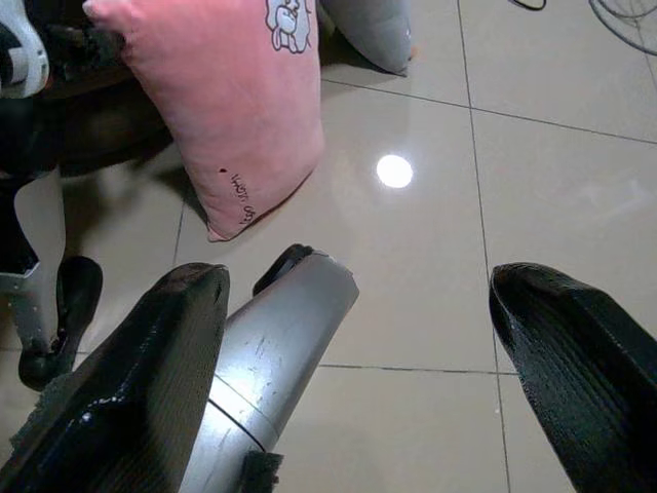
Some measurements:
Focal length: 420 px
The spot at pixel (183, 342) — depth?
0.072 meters from the camera.
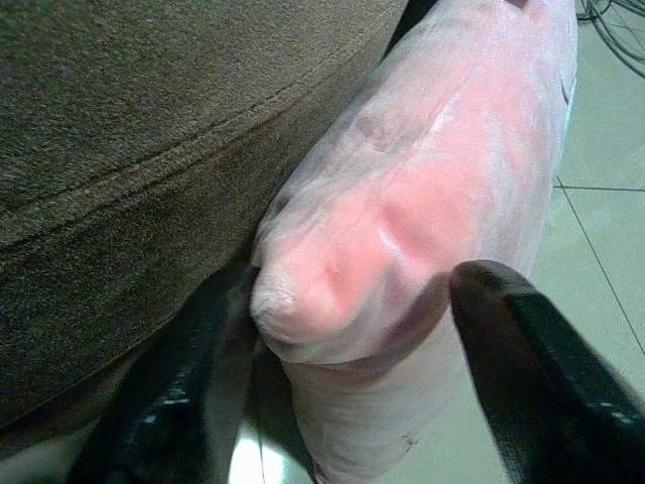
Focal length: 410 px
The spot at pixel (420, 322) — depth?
0.112 meters from the camera.
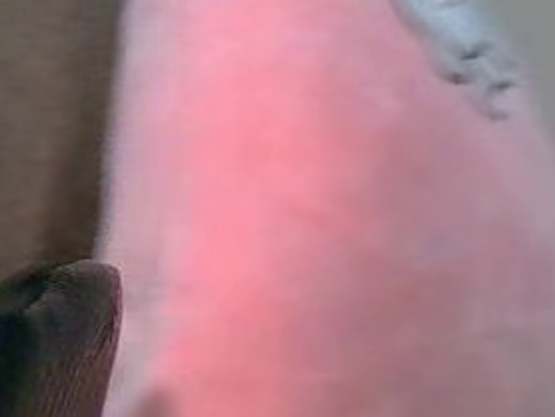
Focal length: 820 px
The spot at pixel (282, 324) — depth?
0.165 meters from the camera.
